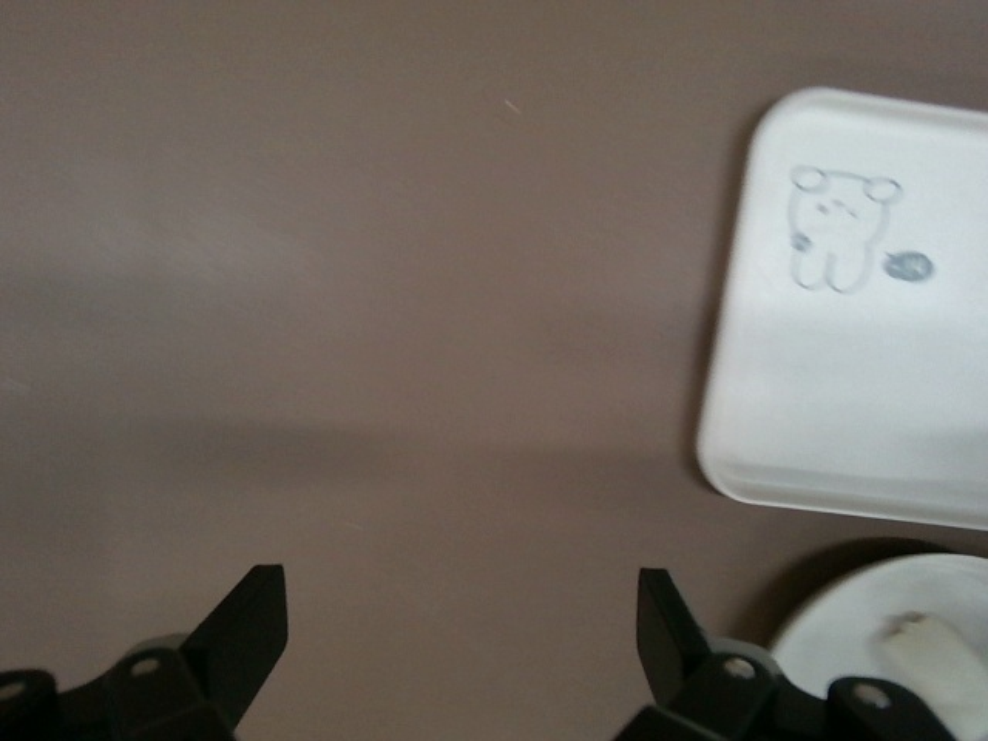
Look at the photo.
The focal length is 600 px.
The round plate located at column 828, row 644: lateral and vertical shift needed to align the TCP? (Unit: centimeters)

right: 20.5 / down: 11.2

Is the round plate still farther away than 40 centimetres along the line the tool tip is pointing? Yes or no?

No

